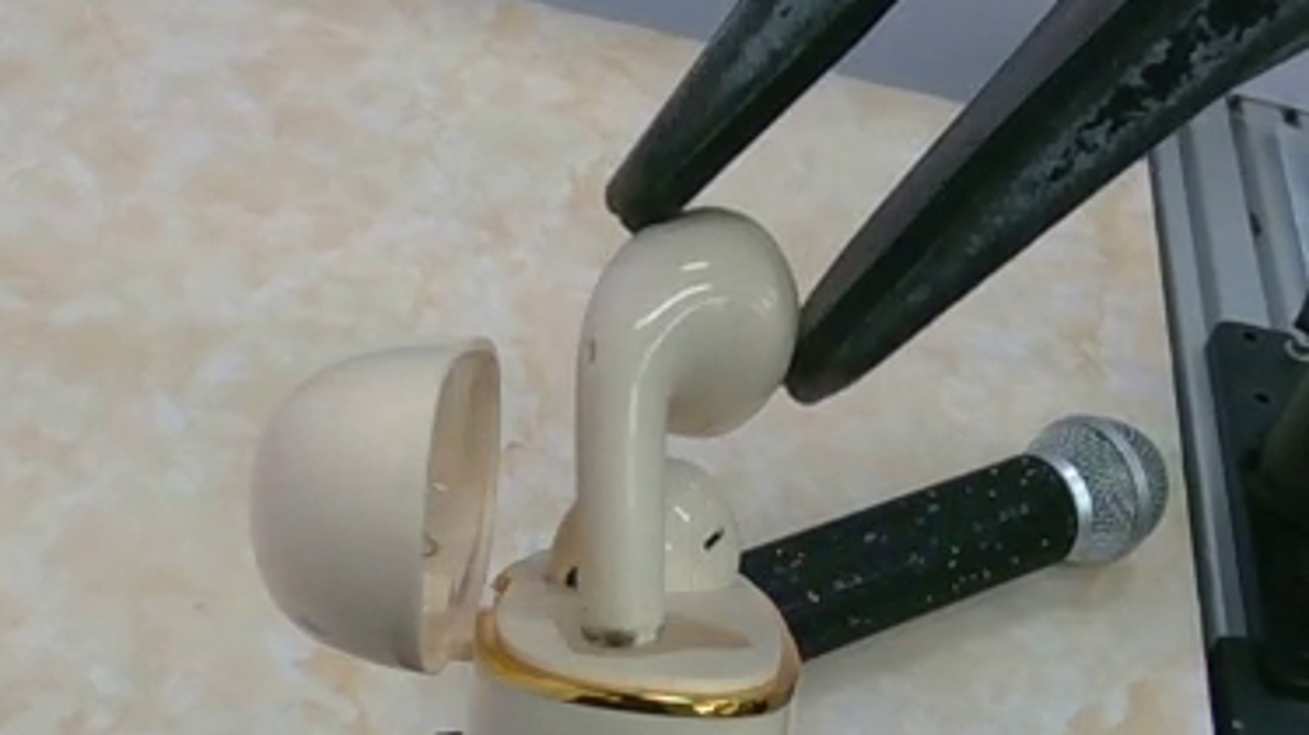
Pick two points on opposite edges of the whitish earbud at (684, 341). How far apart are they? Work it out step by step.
Real size ≈ 2.5 cm
Edges: (578, 556), (745, 221)
Size in pixels = √((745 - 578)² + (556 - 221)²) = 374 px
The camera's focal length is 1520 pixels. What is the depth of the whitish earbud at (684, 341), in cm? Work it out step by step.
Distance from the camera = focal length · real size / size in pixels = 1520 · 2.5 / 374 = 10.2 cm
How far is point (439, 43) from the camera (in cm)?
70.5
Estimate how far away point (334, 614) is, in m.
0.097
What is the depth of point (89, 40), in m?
0.664
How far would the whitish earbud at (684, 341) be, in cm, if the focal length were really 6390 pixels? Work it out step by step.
Distance from the camera = focal length · real size / size in pixels = 6390 · 2.5 / 374 = 42.7 cm
